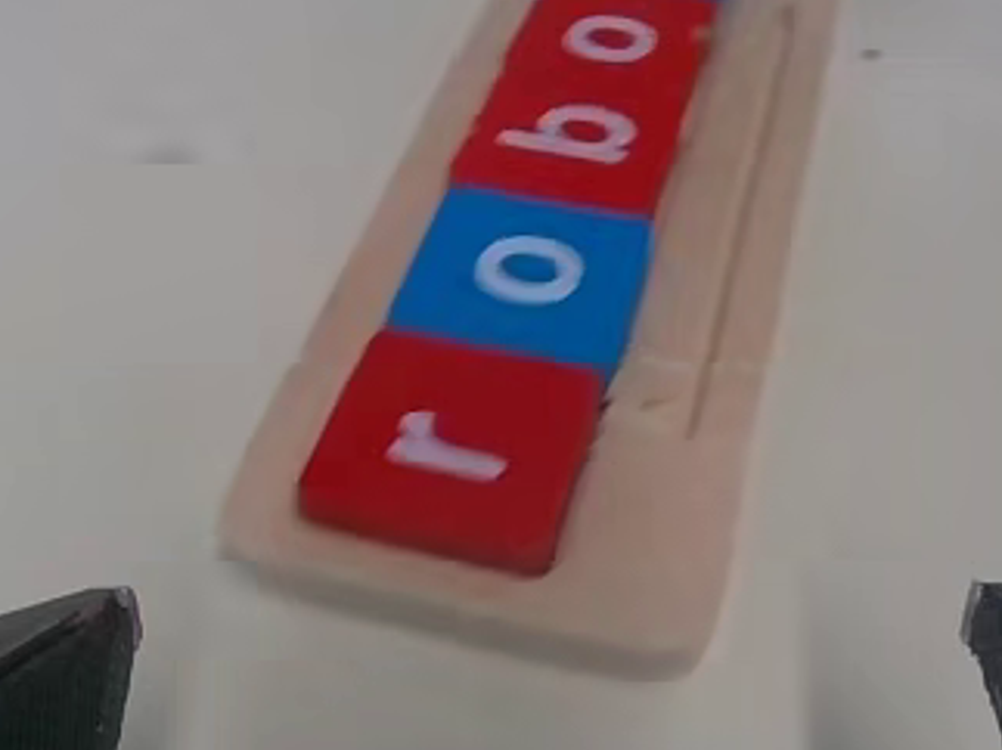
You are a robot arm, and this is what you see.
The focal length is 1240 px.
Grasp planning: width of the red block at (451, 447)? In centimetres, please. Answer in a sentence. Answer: The true width of the red block at (451, 447) is 3.2 centimetres.
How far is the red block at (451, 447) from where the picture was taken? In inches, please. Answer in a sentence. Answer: The range from the camera to the red block at (451, 447) is 6.1 inches.
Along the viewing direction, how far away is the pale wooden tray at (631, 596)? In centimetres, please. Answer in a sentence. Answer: The distance from the camera to the pale wooden tray at (631, 596) is 15.3 centimetres.
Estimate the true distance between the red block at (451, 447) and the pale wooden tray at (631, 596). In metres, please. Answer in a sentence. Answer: The real-world distance between the red block at (451, 447) and the pale wooden tray at (631, 596) is approximately 0.029 metres.
